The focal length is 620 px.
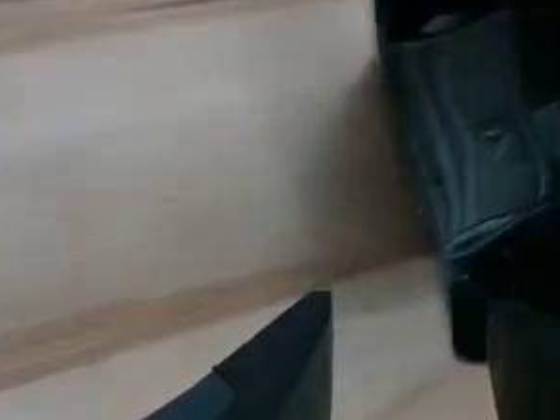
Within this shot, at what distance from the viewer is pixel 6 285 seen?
121 millimetres

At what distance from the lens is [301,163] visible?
0.14 metres

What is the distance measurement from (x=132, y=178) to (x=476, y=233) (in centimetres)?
8.0

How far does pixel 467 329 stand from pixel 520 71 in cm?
7.4

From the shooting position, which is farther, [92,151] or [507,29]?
[507,29]

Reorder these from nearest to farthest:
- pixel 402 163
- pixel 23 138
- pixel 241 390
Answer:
pixel 241 390
pixel 23 138
pixel 402 163

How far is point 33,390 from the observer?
0.403ft

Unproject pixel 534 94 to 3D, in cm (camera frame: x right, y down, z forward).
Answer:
(6.5, -3.0, 15.2)

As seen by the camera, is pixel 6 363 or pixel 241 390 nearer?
pixel 241 390

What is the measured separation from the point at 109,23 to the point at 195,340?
65 mm

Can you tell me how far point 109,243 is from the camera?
126mm

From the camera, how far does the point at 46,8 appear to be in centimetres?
12.1

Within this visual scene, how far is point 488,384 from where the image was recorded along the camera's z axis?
15.4 centimetres

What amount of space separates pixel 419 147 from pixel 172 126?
5.5 centimetres

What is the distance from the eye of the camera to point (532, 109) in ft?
0.50

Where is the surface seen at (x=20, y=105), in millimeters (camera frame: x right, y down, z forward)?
(-47, -19, 121)

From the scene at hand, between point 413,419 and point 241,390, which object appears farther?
point 413,419

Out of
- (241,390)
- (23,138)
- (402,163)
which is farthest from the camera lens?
(402,163)

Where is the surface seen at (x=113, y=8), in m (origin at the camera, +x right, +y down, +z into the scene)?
(-0.031, -0.039, 0.125)

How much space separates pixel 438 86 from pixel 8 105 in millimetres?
90

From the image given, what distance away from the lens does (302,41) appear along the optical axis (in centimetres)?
13.6

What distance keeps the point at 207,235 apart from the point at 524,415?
0.239 feet

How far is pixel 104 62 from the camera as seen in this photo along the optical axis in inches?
4.90
